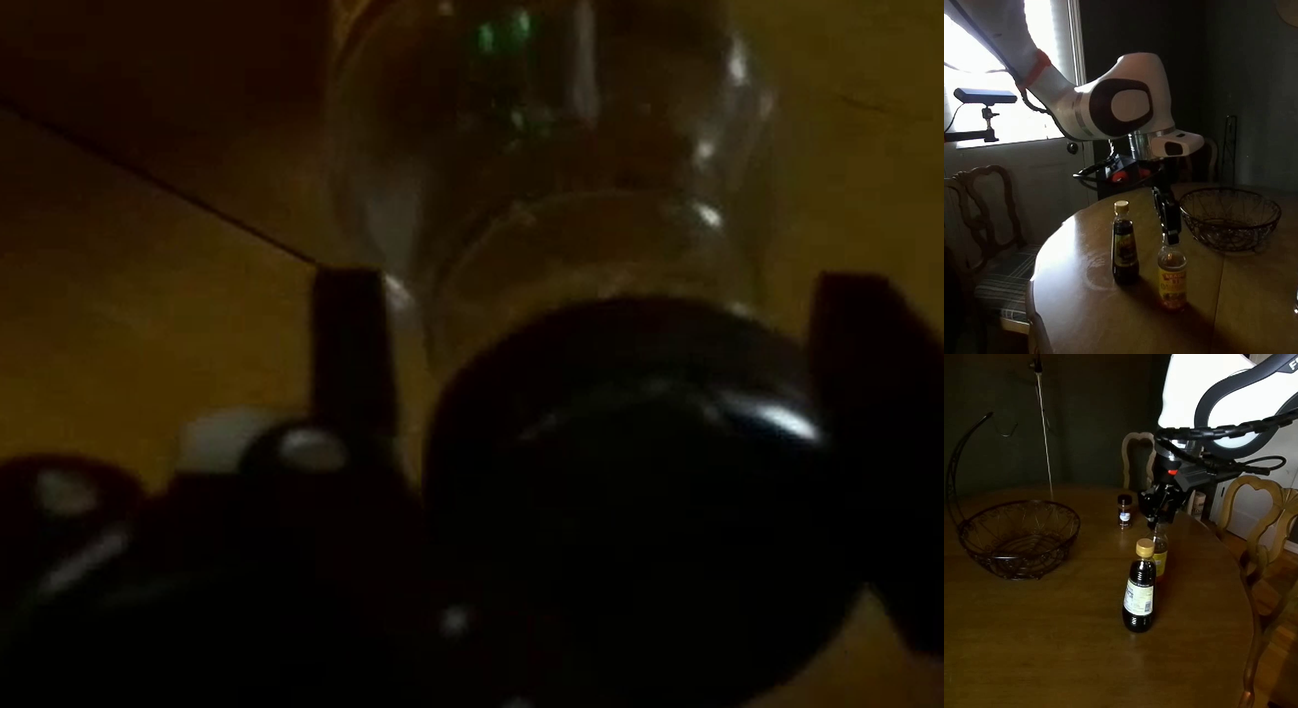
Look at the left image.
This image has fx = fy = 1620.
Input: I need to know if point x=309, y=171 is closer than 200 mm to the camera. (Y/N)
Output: N
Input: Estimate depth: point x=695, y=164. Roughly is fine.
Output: 187 mm
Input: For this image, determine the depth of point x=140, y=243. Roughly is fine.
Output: 359 mm
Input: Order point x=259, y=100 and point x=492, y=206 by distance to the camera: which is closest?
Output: Point x=492, y=206
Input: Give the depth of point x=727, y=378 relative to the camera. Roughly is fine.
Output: 144 mm
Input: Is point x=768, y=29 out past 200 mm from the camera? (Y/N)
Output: Y
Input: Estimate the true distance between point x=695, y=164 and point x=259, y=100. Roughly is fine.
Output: 173 mm
